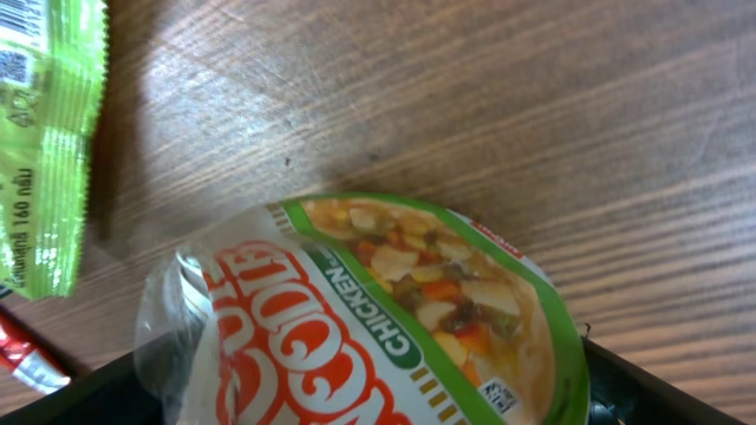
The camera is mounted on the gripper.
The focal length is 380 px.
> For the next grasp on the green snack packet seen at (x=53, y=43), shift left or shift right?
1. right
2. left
2.
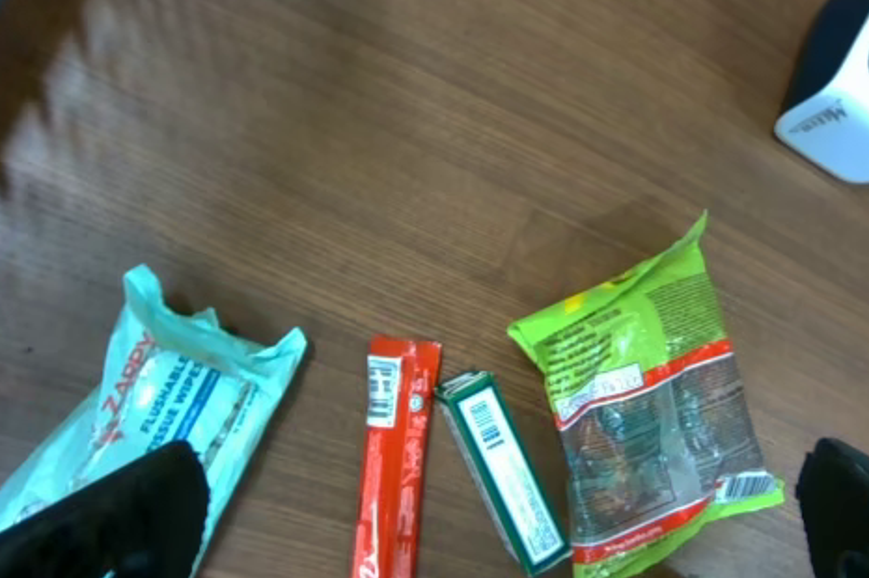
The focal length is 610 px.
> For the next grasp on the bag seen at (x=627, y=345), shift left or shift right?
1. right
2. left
1.
